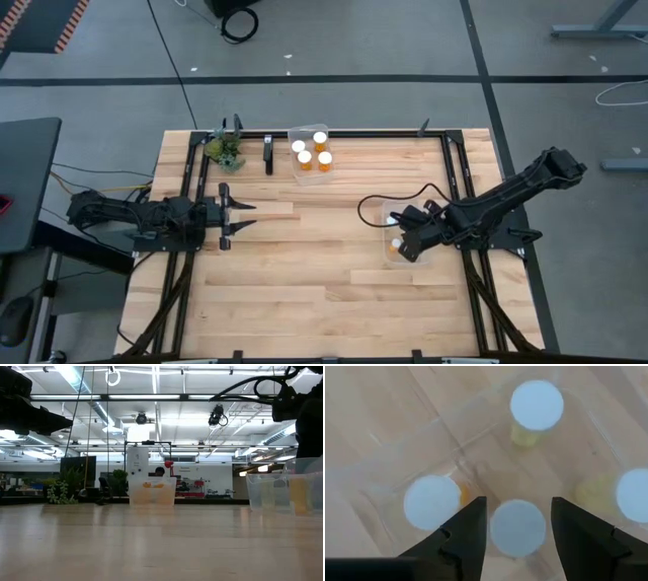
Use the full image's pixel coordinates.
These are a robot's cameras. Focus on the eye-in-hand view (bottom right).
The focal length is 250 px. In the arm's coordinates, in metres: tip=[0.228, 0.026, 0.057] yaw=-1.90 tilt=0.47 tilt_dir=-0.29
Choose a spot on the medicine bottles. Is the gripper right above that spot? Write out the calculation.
Medicine bottles: at (538, 406)
Spot straight below the gripper: (524, 505)
Error right in the image: about 0.007 m
Error up in the image: about 0.047 m
Image right, in the arm's axes = (cos(yaw), sin(yaw)) = (cos(-1.90), sin(-1.90)) = (-0.323, -0.946)
Image up, in the arm's axes = (-sin(yaw), cos(yaw)) = (0.946, -0.323)
Move = error right * image right + error up * image up = 0.007 * (-0.323, -0.946) + 0.047 * (0.946, -0.323) = (0.042, -0.022) m
Target = tip + move = (0.228, 0.026) + (0.042, -0.022) = (0.270, 0.004) m
Length of the move = sqrt(0.042^2 + (-0.022)^2) = 0.047 m
Lined up (within 0.02 m)? 0.047 >= 0.02, so no
